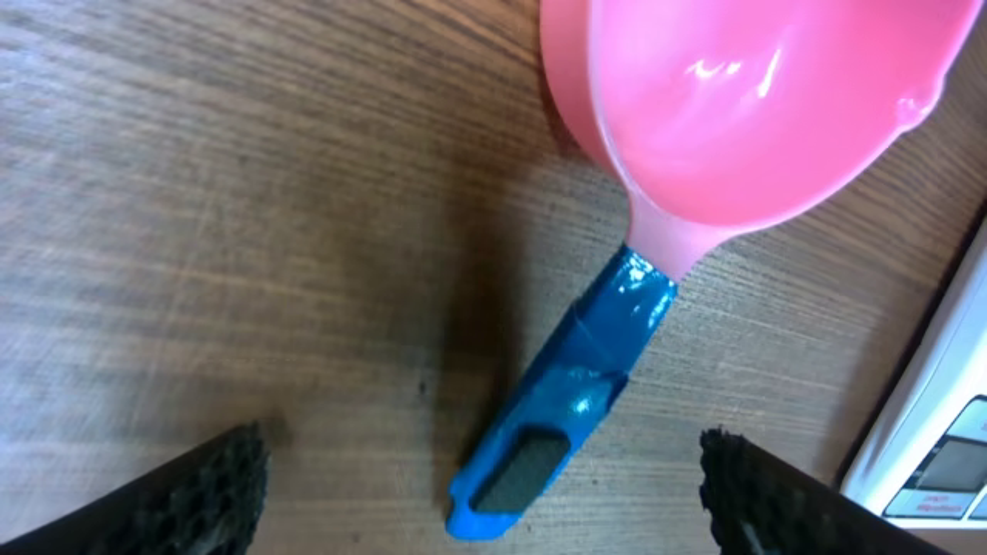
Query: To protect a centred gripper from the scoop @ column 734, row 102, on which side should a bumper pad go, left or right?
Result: Right
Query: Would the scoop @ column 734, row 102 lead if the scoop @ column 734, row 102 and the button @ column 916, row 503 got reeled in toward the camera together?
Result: Yes
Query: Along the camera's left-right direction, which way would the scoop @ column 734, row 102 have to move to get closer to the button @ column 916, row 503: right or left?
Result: Right
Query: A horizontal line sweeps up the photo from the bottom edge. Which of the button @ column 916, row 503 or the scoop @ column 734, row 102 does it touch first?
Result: The button
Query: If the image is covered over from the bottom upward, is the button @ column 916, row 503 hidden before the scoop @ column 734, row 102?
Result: Yes
